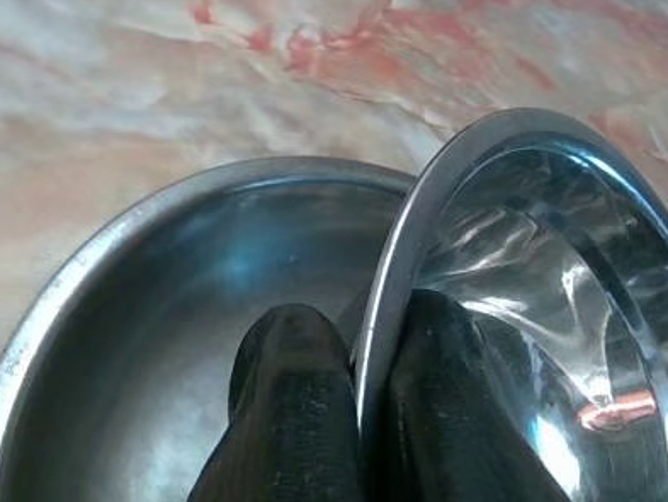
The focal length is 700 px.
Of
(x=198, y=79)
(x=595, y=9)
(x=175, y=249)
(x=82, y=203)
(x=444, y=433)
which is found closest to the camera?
(x=444, y=433)

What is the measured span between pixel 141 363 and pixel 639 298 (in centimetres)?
12.4

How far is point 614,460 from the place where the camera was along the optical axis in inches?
7.12

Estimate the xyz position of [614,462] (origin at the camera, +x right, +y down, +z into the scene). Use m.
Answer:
(0.074, 0.056, 0.181)

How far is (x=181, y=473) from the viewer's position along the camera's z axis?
0.138 m

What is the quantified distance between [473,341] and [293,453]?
3.0 cm

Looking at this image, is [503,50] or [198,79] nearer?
[198,79]

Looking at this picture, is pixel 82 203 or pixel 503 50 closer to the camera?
pixel 82 203

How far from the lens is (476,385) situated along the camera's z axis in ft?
0.237

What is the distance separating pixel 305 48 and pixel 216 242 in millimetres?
138

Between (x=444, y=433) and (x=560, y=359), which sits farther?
(x=560, y=359)

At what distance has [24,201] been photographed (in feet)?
0.552

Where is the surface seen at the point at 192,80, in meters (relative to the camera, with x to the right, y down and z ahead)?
(-0.047, -0.056, 0.229)

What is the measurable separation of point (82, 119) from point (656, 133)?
0.329 m

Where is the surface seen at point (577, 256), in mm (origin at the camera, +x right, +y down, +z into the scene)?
(59, 1, 171)

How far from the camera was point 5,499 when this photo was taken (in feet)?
0.337

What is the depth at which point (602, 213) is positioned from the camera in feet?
0.526

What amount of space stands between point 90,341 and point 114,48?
12.4 centimetres

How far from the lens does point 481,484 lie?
60 mm

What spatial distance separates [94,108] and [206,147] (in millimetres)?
34

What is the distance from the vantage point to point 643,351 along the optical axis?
18.2 cm

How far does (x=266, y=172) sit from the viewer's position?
0.169 meters

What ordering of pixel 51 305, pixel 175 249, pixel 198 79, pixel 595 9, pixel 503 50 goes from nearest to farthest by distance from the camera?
pixel 51 305, pixel 175 249, pixel 198 79, pixel 503 50, pixel 595 9
